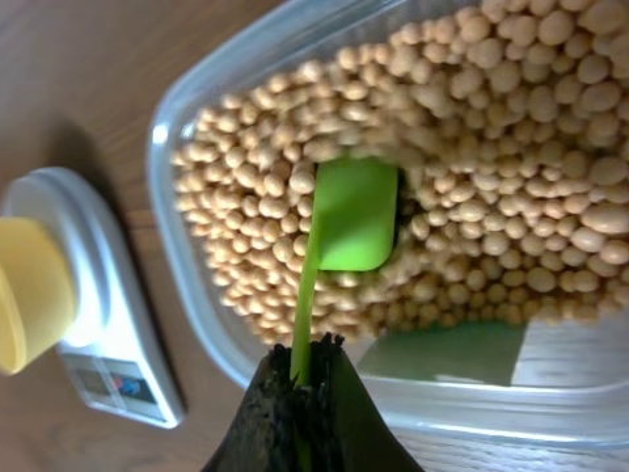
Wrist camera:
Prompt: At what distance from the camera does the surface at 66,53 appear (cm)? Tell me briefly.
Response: Seen from the camera, the surface at 66,53 lies at a depth of 29.7 cm.

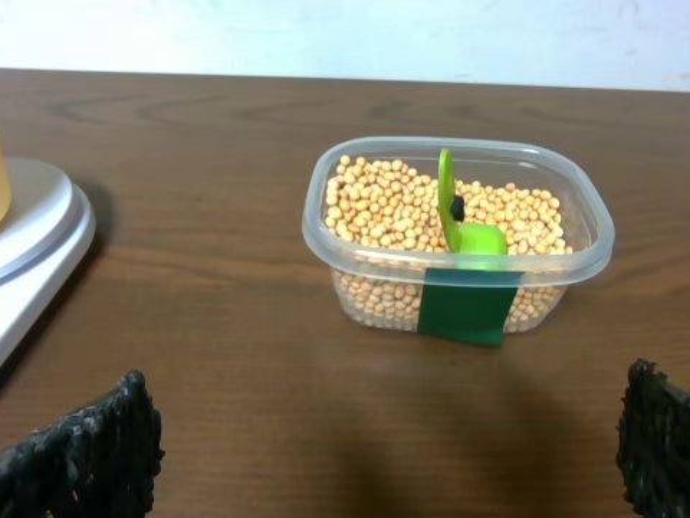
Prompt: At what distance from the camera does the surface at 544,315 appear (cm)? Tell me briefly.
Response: Seen from the camera, the surface at 544,315 lies at a depth of 24.8 cm.

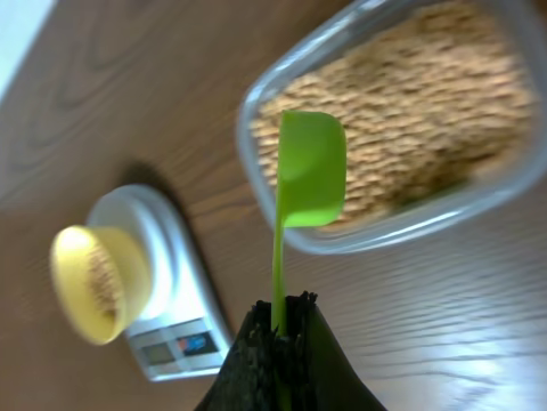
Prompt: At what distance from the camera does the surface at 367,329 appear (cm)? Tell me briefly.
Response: Seen from the camera, the surface at 367,329 lies at a depth of 29.2 cm.

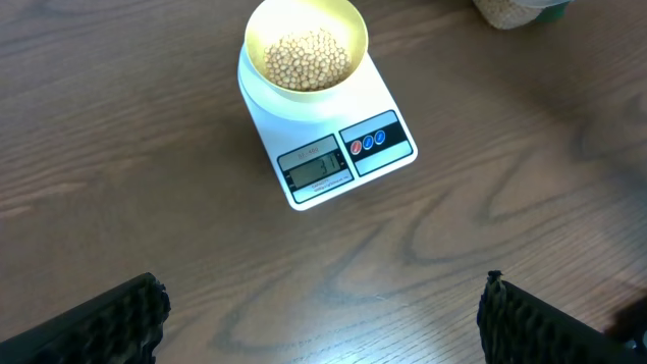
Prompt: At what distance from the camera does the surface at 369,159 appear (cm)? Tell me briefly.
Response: Seen from the camera, the surface at 369,159 lies at a depth of 35.7 cm.

